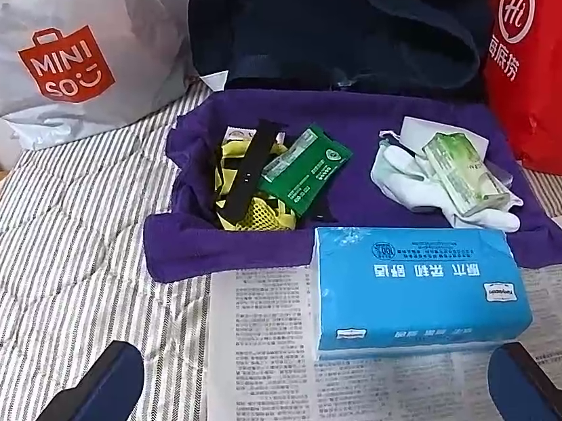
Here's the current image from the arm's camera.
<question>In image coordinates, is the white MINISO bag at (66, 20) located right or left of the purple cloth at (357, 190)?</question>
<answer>left</answer>
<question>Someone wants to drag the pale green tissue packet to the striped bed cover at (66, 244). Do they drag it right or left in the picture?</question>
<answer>left</answer>
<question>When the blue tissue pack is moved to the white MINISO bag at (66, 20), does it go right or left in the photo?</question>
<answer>left</answer>
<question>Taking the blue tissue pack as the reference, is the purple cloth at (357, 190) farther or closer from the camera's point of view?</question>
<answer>farther</answer>
